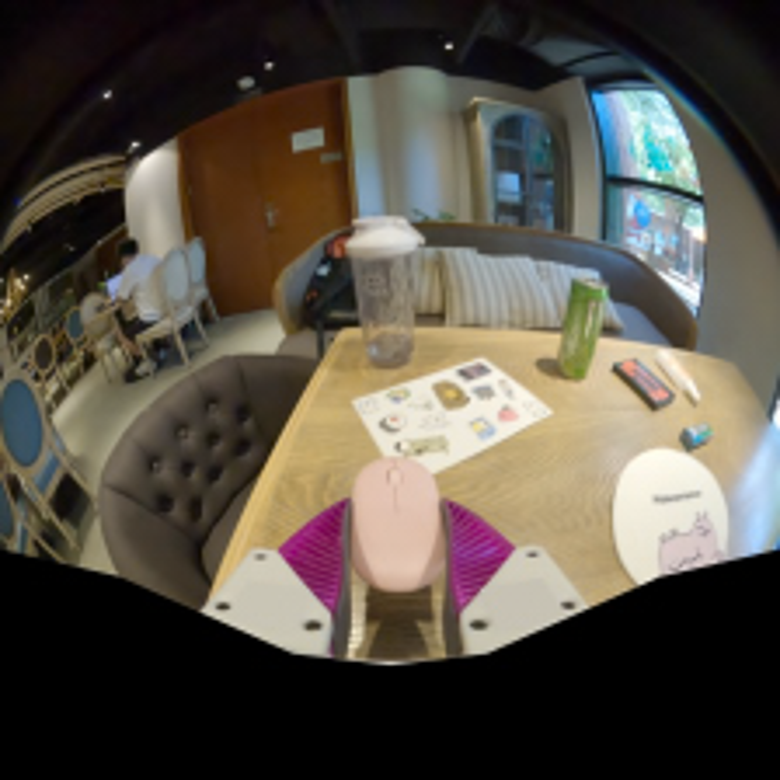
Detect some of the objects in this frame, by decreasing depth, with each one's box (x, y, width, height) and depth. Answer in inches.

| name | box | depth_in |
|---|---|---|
| blue white chair | [185, 237, 34, 83] | 87.8 |
| blue white chair | [136, 247, 73, 119] | 69.3 |
| striped cushion | [411, 247, 35, 66] | 47.7 |
| gray sofa | [275, 223, 421, 136] | 46.0 |
| striped cushion | [533, 261, 90, 70] | 44.6 |
| striped cushion | [442, 251, 115, 76] | 42.6 |
| brown tufted armchair | [98, 355, 219, 254] | 18.2 |
| white sticker sheet | [352, 359, 202, 115] | 14.1 |
| green can | [557, 279, 52, 101] | 14.1 |
| clear plastic bottle | [345, 216, 80, 153] | 13.7 |

